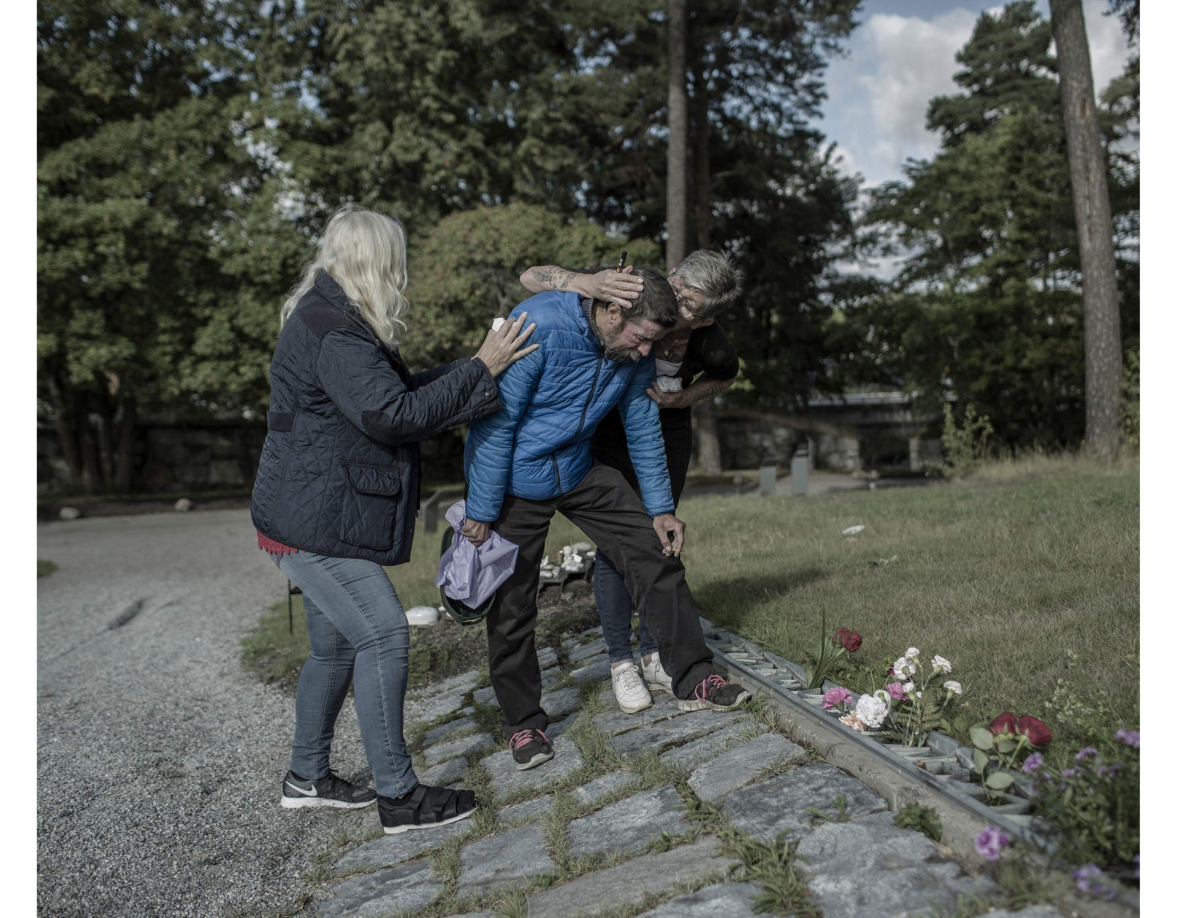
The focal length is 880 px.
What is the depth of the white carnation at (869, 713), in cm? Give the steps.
Endpoints: (875, 693), (875, 729)
Physical size ~ 12.2 cm
Size in the image = 729 - 693 = 36 px
Distance from the camera = focal length * physical size / size in the image = 880 * 12.2 / 36 = 298.2 cm
